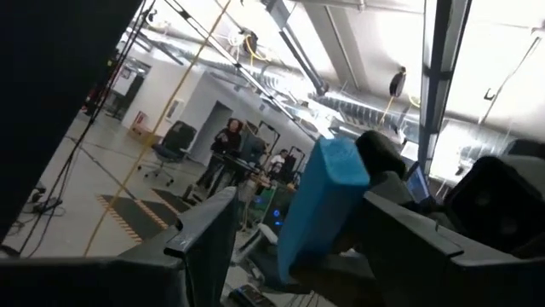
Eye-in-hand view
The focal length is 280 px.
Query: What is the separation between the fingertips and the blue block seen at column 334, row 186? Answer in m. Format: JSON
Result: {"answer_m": 0.023}
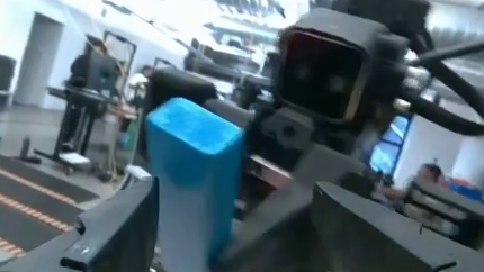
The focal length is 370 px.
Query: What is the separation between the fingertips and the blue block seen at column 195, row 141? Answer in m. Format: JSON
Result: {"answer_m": 0.026}
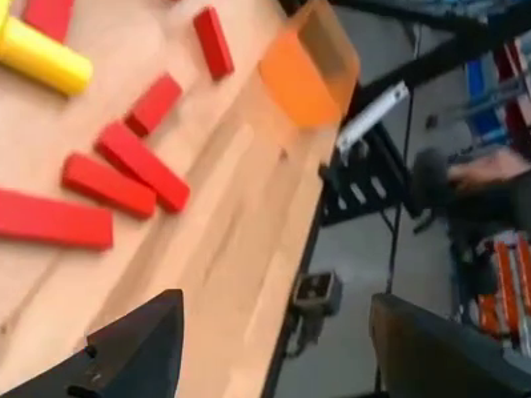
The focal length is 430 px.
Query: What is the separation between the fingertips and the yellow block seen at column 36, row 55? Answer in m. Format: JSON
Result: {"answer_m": 0.280}
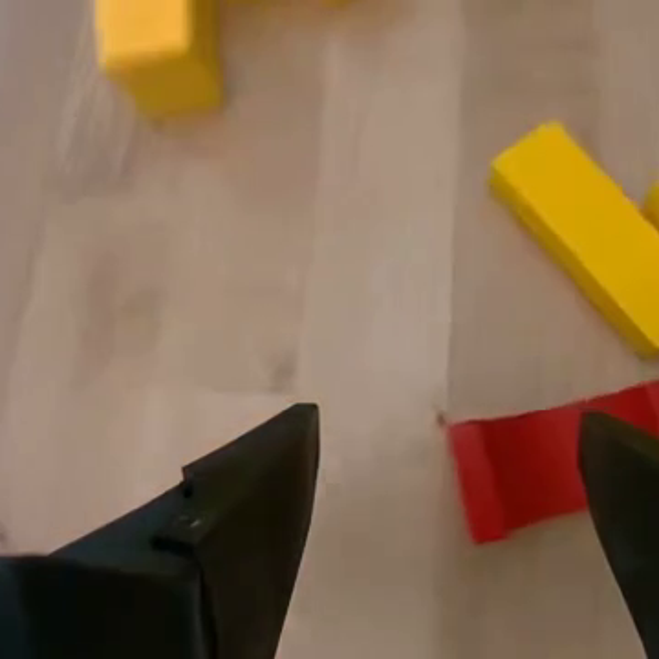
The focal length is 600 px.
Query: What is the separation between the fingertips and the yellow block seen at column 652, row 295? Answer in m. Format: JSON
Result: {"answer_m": 0.091}
